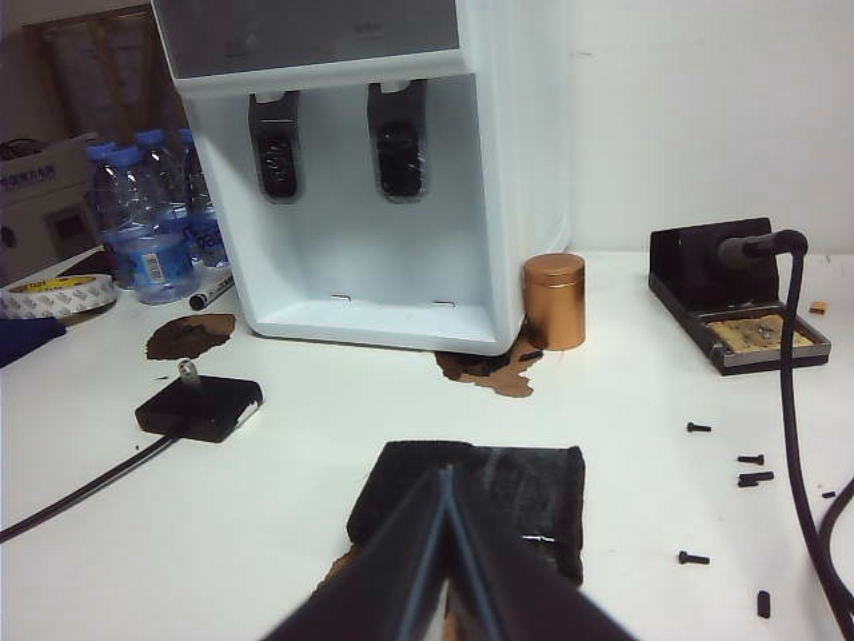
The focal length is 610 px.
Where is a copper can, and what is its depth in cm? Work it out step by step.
Location: (553, 287)
Opposite edges: (553, 254), (555, 348)
Apparent size = sqrt((555 - 553)^2 + (348 - 254)^2) = 94 px
True size ≈ 7.4 cm
Depth = focal length * true size / apparent size = 610 * 7.4 / 94 = 48.0 cm
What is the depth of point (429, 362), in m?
0.47
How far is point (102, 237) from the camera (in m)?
0.69
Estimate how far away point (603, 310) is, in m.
0.52
